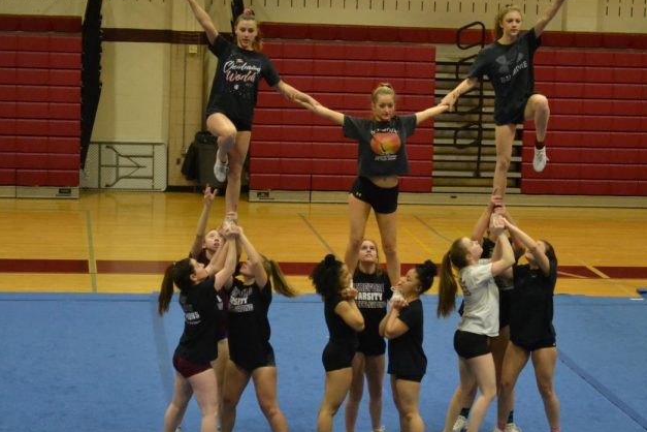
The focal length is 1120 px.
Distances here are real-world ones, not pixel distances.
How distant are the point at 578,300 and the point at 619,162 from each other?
25.9 feet

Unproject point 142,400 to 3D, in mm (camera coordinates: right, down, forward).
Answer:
(-1387, 1415, 8705)

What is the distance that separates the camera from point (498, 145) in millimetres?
8538

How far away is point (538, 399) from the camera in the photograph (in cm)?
913

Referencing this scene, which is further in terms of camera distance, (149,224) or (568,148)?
(568,148)

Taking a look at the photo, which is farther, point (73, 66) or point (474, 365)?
point (73, 66)

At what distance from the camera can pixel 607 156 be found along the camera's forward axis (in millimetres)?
19202

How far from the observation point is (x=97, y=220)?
650 inches

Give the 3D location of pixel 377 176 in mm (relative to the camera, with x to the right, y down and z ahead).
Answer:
(401, -297, 8337)

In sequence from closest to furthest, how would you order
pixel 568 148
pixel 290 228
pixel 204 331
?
pixel 204 331
pixel 290 228
pixel 568 148

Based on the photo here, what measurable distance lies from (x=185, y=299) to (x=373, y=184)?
70.5 inches

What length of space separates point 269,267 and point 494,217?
1.63 meters

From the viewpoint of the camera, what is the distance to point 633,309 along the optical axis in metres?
11.7

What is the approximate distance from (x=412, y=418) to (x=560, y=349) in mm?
3134

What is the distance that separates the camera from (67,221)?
1636cm

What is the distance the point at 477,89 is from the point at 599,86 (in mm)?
2100

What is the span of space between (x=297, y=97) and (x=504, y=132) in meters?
1.61

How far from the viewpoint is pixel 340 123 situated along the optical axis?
860cm

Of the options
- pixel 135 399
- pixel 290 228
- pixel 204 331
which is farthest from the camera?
pixel 290 228

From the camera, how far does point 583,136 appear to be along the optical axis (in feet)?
62.6

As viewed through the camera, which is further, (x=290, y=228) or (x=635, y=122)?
(x=635, y=122)

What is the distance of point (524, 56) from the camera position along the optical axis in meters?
8.34

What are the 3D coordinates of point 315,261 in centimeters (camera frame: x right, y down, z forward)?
(-10, 56, 1368)
